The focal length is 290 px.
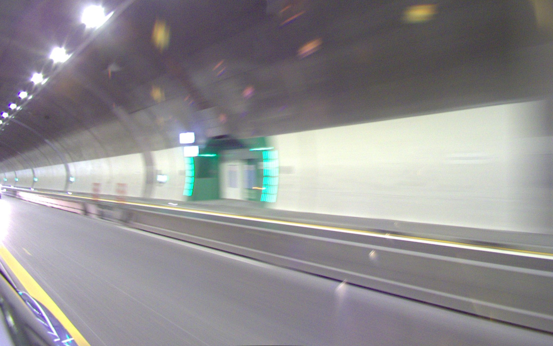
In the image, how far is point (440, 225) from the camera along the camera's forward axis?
7.66 meters

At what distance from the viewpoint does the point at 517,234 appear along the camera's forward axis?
6.47 meters

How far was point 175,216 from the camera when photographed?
1128 centimetres

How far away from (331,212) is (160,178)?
12.6 metres

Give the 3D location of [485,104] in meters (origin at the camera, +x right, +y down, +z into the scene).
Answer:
(5.26, -1.61, 7.09)

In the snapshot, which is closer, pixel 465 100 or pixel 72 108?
pixel 465 100

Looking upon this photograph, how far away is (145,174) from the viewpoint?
19905mm

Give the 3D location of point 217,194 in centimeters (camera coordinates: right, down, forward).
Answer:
(-304, 118, 1581)

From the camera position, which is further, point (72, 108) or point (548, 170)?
point (72, 108)

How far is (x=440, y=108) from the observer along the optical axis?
305 inches

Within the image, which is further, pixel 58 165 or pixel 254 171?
pixel 58 165

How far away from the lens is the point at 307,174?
10.9 m

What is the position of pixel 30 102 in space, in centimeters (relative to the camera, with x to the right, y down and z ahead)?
(-1857, -514, 2202)

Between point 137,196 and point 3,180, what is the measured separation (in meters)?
81.0

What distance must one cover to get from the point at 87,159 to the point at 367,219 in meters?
27.5

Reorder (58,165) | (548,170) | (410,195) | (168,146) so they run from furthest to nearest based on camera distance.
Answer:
(58,165)
(168,146)
(410,195)
(548,170)

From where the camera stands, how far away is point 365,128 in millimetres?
9224

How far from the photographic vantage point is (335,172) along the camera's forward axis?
33.2 feet

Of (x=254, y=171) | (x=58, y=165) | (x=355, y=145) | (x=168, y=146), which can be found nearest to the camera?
(x=355, y=145)

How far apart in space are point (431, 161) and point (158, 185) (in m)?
15.8

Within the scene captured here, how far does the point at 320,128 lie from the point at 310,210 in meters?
2.91

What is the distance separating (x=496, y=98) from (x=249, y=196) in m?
10.5

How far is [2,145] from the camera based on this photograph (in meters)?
44.4
